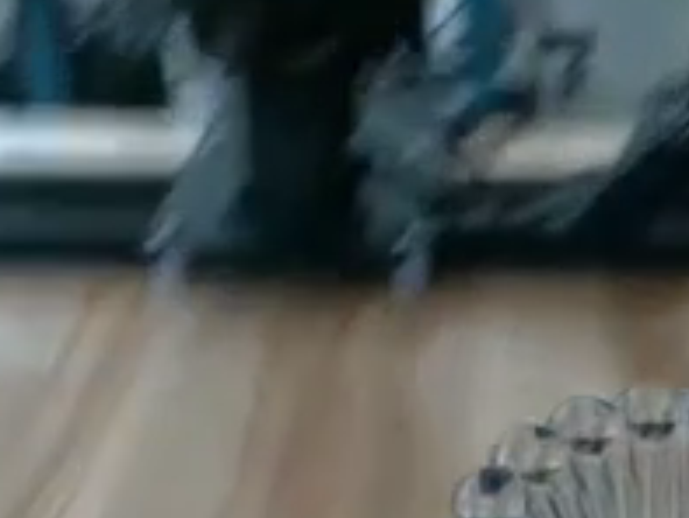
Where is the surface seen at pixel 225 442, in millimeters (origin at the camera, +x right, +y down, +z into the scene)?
(-41, 67, 422)

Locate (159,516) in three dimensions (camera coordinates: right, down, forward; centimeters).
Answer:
(-6.0, 8.6, 38.7)

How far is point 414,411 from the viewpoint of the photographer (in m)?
0.431

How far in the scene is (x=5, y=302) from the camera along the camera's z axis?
52.7cm

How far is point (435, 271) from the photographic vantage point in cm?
53.0

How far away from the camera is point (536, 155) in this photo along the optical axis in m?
0.619

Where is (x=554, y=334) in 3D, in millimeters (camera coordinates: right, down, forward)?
(89, 32, 476)

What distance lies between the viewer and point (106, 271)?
54.7 cm

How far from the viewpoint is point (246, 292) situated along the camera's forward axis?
0.523 metres

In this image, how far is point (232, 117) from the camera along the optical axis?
526mm

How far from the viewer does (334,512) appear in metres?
0.381

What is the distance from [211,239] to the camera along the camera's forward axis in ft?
1.751
